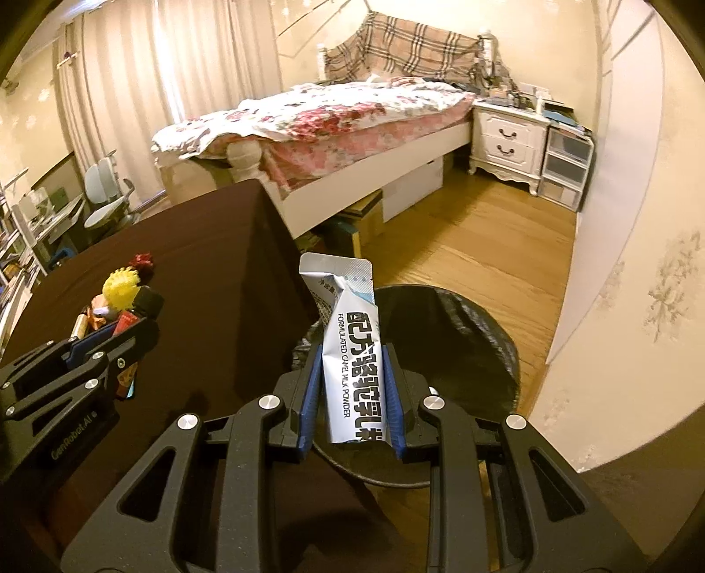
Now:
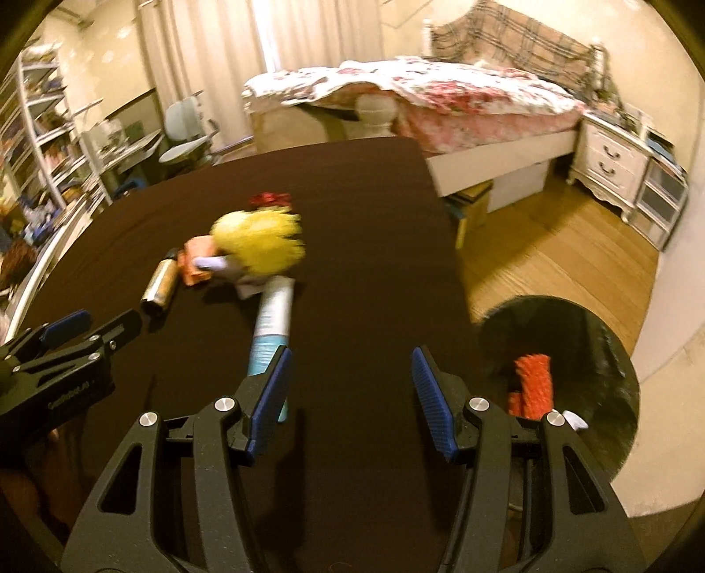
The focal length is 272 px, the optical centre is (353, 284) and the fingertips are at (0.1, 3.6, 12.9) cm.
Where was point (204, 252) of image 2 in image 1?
[102, 304]
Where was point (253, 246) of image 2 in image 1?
[115, 295]
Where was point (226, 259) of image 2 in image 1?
[109, 306]
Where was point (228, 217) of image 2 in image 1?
[108, 278]
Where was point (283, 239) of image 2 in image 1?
[131, 286]
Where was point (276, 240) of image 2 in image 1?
[126, 289]
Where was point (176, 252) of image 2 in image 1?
[86, 308]
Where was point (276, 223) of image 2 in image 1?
[126, 277]
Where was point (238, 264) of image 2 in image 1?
[113, 308]
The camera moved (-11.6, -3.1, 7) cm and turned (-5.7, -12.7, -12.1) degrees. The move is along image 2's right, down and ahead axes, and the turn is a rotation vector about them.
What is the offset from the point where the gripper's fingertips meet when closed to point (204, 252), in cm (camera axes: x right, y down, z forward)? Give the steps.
Match in image 1: (102, 304)
Lens distortion: too large to triangulate
Estimated depth ~ 21.0 cm
Right of the camera ~ -13.0 cm
Down from the camera ~ -2.8 cm
Offset = (right, down, depth) - fingertips = (-13.0, -2.8, 21.0) - (0.1, 3.6, 12.9) = (-13.1, -6.4, 8.1) cm
Between the fingers? no
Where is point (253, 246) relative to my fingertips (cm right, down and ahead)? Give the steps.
Match in image 1: (115, 295)
Lens distortion: too large to triangulate
Estimated depth ~ 15.7 cm
Right of the camera ~ -6.1 cm
Down from the camera ~ -2.3 cm
Offset = (right, down, depth) - fingertips = (-6.1, -2.3, 15.7) - (0.1, 3.6, 12.9) = (-6.2, -5.9, 2.8) cm
Between the fingers? no
